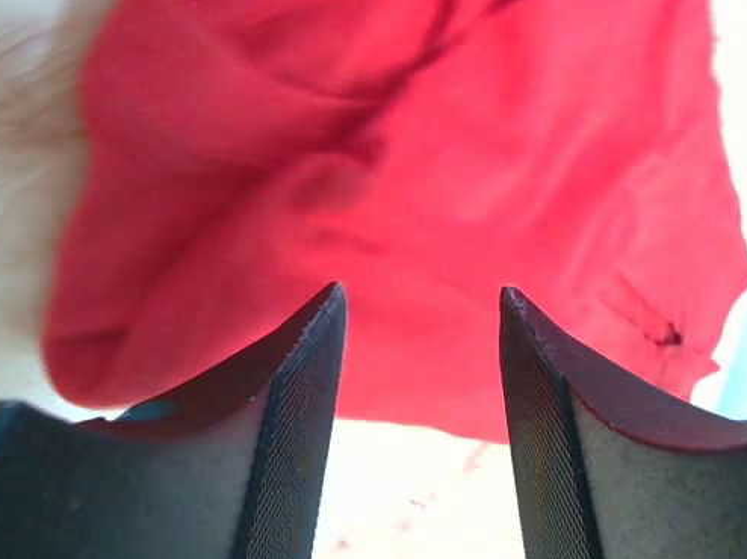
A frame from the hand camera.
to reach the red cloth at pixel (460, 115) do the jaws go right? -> Yep.
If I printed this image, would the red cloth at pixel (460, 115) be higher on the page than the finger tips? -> Yep.
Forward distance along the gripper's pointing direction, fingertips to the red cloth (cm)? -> 6.8 centimeters.
